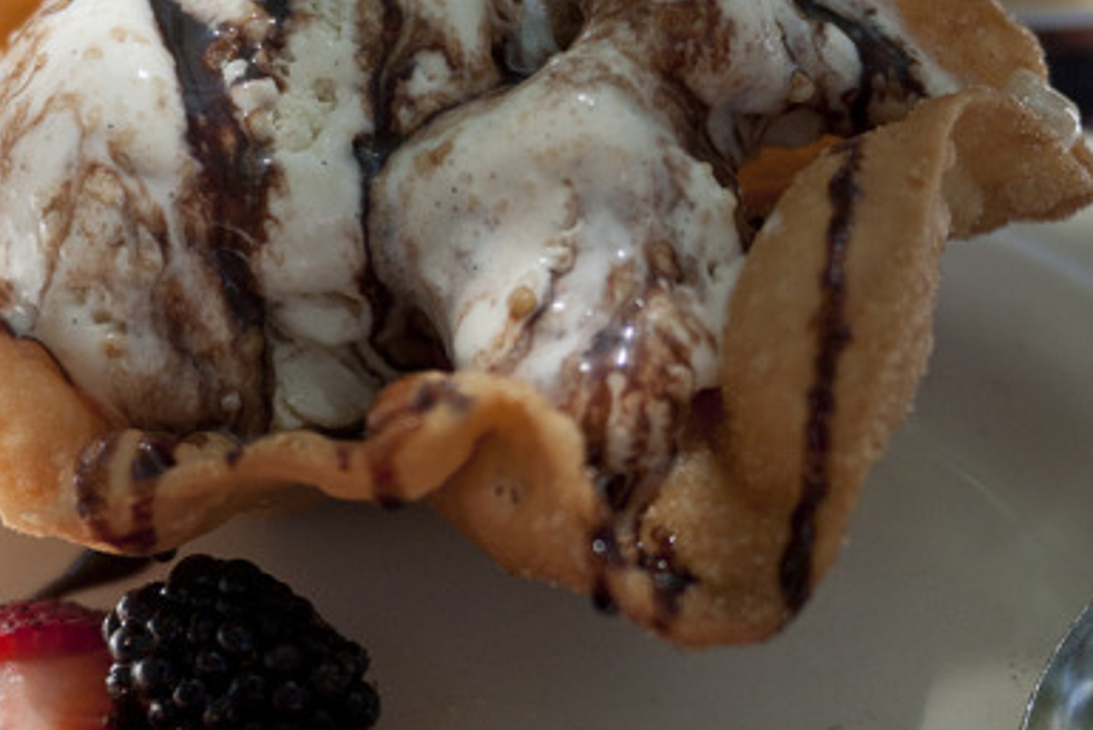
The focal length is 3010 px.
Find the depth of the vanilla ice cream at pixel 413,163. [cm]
28.9 cm.
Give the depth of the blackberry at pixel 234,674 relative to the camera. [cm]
27.6 cm.
